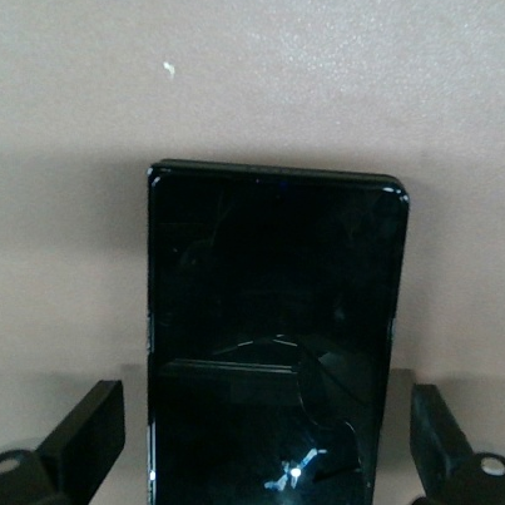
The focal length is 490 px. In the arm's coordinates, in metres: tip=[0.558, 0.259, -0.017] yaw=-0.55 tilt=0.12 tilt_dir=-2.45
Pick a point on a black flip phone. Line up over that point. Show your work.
Black flip phone: pixel (275, 263)
Going straight down, the gripper lands at: (269, 393)
Error right in the picture ≈ 0.006 m
Error up in the picture ≈ 0.054 m
Picture right, in the arm's axes = (cos(yaw), sin(yaw)) = (cos(-0.55), sin(-0.55)) = (0.853, -0.523)
Picture up, in the arm's axes = (-sin(yaw), cos(yaw)) = (0.523, 0.853)
Move = error right × picture right + error up × picture up = 0.006 × (0.853, -0.523) + 0.054 × (0.523, 0.853) = (0.033, 0.043) m
New position = tip + move = (0.558, 0.259) + (0.033, 0.043) = (0.591, 0.302) m
Length of the move = √(0.033² + 0.043²) = 0.054 m
Lined up to begin with (within 0.02 m)? 0.054 ≥ 0.02, so no
